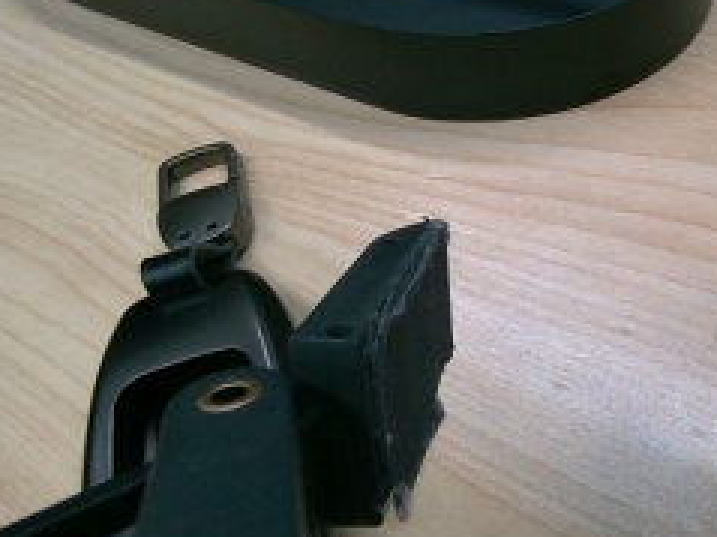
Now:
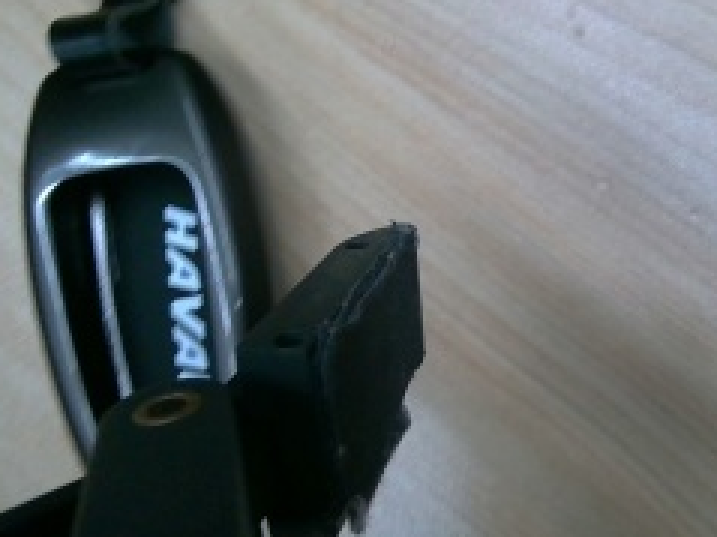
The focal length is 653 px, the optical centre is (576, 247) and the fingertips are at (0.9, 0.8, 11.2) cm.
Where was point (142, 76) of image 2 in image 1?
[213, 292]
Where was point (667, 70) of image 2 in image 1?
[660, 234]
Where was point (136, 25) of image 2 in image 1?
[209, 265]
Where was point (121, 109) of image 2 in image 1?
[191, 319]
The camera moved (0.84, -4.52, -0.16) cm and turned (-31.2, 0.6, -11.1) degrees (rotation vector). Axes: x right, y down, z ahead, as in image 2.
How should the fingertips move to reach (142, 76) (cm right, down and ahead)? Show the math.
In image 1: (213, 292)
Lens distortion: small
Without the rotation = (213, 292) rotated by (31.2, -0.6, 11.1) degrees = (182, -178)
Shift in y = -178 - 76 = -254 px
Pixels from centre = -178 - 247 = -425 px
Depth = (focal length * move down - pixels from centre * move ahead) / shift = (653 * (-4.52) - (-425) * (-0.16)) / (-254) = (-2951.56 - 68) / (-254) = -3019.56 / (-254) = 11.9 cm
Right of the camera = (x - centre x) * depth / focal length = (142 - 576) * 11.9 / 653 = -7.9 cm
Down from the camera = (y - centre y) * depth / focal length = (76 - 247) * 11.9 / 653 = -3.1 cm
Offset = (right, down, depth) - fingertips = (-7.9, -3.1, 11.9) - (0.9, 0.8, 11.2) = (-8.8, -3.9, 0.7) cm
Is that point where the fingertips would close? no
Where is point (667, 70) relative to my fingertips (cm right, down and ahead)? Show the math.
In image 1: (660, 234)
Lens distortion: small
Without the rotation = (660, 234) rotated by (31.2, -0.6, 11.1) degrees = (707, -143)
Shift in y = -143 - 70 = -213 px
Pixels from centre = -143 - 247 = -390 px
Depth = (focal length * move down - pixels from centre * move ahead) / shift = (653 * (-4.52) - (-390) * (-0.16)) / (-213) = (-2951.56 - 62.4) / (-213) = -3013.96 / (-213) = 14.2 cm
Right of the camera = (x - centre x) * depth / focal length = (667 - 576) * 14.2 / 653 = 2.0 cm
Down from the camera = (y - centre y) * depth / focal length = (70 - 247) * 14.2 / 653 = -3.8 cm
Offset = (right, down, depth) - fingertips = (2.0, -3.8, 14.2) - (0.9, 0.8, 11.2) = (1.1, -4.6, 3.0) cm
Is that point where the fingertips would close? no
